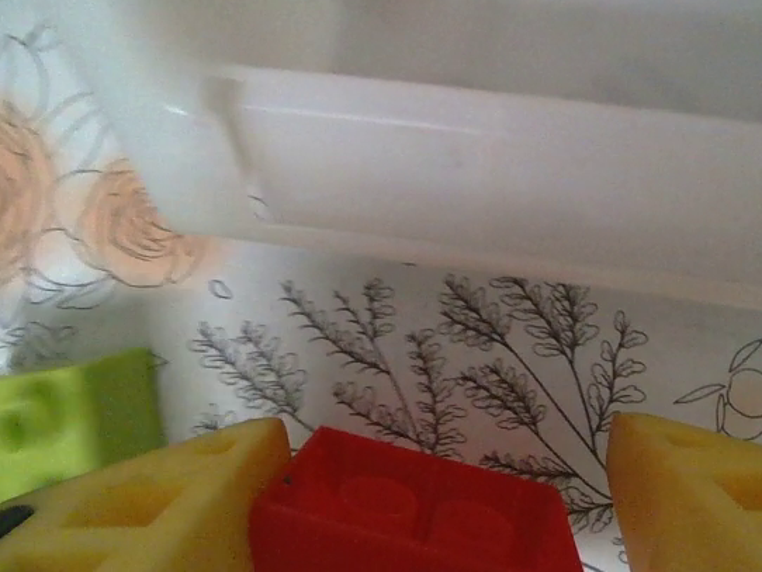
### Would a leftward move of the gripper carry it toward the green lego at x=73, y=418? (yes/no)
yes

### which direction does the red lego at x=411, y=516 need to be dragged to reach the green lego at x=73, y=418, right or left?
left

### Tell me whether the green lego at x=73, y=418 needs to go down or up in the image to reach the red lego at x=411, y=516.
down

